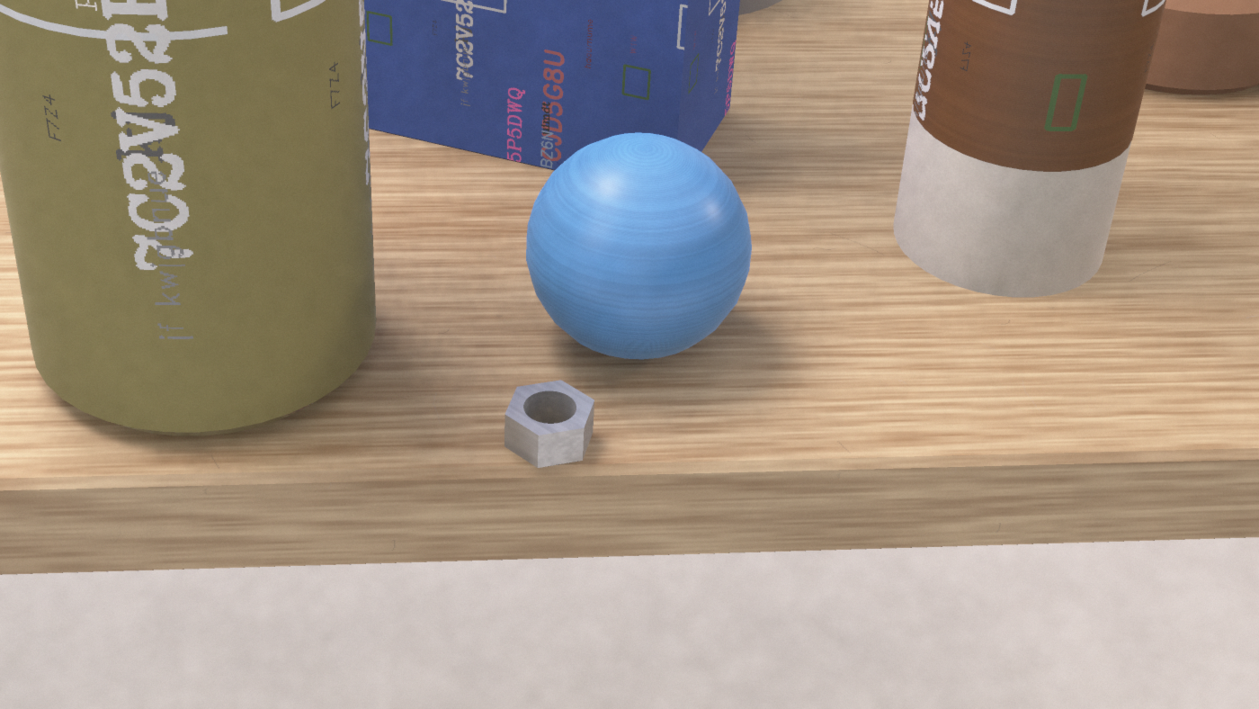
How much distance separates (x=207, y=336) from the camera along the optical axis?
41.2 cm

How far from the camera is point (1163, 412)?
1.516 ft

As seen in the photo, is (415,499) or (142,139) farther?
(415,499)

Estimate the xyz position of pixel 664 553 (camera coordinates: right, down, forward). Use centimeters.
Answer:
(0.9, 4.9, 45.1)

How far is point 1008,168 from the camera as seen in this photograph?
1.569ft

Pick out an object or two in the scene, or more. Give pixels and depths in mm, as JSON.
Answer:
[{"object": "ball", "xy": [638, 246], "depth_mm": 431}]

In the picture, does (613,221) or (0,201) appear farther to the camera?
(0,201)

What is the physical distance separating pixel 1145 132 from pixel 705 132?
144 mm

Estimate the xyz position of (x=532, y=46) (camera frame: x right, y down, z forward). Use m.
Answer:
(-0.028, -0.088, 0.521)

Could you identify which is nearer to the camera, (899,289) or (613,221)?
(613,221)

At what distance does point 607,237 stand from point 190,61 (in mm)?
108

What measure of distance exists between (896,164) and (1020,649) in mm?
1159

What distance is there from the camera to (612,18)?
0.507 m

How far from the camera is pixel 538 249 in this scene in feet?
1.462

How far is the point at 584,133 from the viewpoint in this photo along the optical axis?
53.1 cm

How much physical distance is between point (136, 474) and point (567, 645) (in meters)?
1.213

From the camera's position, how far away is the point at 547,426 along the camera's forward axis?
42.8cm

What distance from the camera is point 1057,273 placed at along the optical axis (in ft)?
1.636
